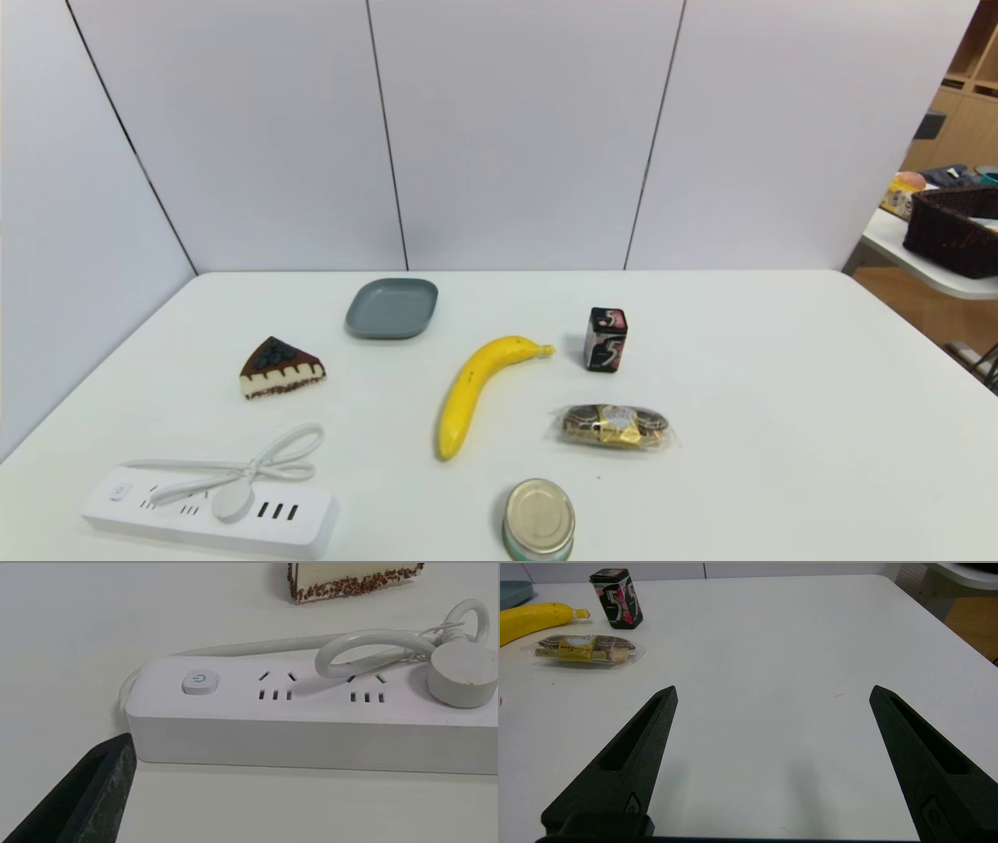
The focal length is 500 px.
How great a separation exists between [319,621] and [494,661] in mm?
144

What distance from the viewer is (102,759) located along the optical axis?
110 mm

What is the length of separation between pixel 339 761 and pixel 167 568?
257 mm

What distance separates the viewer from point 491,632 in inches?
12.56

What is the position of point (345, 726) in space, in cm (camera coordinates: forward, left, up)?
(21.9, -4.3, -1.1)

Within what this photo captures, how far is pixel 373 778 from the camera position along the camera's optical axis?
0.756ft

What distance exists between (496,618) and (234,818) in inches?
9.10

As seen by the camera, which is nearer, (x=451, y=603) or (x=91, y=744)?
(x=91, y=744)

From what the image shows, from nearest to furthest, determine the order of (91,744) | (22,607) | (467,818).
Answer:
(467,818), (91,744), (22,607)

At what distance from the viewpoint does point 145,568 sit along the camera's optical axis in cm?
42.6

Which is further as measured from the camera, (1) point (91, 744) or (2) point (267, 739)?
(1) point (91, 744)

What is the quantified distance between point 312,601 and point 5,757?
22.2 centimetres

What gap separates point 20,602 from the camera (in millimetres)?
394

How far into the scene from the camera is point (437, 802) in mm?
217

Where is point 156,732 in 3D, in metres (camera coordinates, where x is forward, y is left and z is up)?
(0.236, 0.042, -0.014)

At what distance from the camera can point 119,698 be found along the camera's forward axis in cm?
29.4

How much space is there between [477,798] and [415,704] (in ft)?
0.166

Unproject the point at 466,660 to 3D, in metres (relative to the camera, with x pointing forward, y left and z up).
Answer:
(0.219, -0.096, 0.018)

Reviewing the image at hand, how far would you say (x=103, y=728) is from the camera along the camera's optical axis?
0.274 m

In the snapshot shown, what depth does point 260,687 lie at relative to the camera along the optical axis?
0.788 feet

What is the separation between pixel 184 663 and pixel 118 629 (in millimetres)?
114

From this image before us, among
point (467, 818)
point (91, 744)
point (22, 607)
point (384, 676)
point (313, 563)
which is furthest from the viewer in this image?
point (22, 607)

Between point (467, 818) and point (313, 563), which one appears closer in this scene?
point (467, 818)
